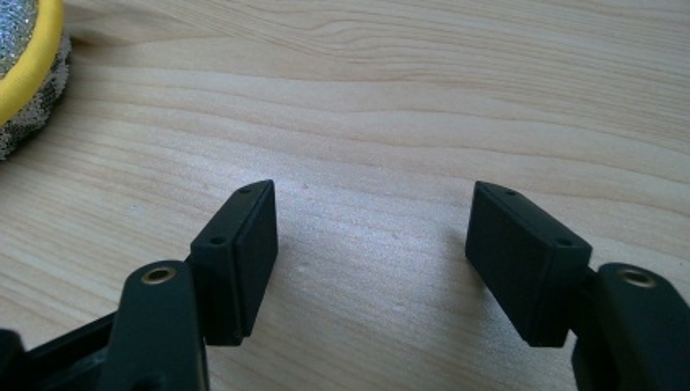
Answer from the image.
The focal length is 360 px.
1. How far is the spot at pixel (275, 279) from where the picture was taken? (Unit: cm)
11.0 centimetres.
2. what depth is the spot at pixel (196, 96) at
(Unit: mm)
142 millimetres.
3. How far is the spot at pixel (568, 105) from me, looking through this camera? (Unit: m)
0.147 metres.
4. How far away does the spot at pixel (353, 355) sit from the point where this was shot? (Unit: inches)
3.9 inches.
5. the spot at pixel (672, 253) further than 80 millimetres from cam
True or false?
True.
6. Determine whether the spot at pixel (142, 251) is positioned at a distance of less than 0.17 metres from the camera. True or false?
True.
